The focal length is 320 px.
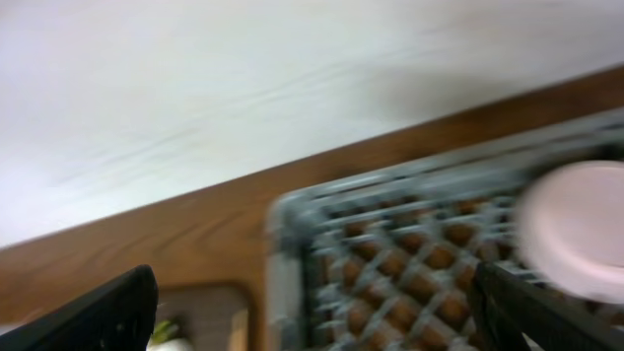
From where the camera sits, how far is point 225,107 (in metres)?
0.401

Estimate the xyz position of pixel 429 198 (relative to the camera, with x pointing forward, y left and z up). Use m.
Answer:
(0.379, -0.138, -0.027)

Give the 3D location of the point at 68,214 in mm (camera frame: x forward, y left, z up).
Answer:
(640, 498, -80)

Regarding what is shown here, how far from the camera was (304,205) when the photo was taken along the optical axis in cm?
38.5

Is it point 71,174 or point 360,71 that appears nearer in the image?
point 360,71

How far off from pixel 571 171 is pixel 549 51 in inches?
6.56

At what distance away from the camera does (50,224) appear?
0.680m

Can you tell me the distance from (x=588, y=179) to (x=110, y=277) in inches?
27.69

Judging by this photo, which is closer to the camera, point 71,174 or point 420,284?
point 420,284

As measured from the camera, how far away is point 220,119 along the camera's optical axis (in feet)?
1.374

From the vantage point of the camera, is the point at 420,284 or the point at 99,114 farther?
the point at 99,114

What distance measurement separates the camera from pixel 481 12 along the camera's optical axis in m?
0.309

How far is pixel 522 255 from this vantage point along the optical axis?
12.56 inches

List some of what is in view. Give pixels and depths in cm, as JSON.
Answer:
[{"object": "pinkish cup", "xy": [577, 230], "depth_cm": 25.0}]

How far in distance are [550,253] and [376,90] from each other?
0.796 ft

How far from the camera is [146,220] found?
61.0 centimetres

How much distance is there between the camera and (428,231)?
14.76 inches

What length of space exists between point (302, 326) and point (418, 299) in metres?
0.132
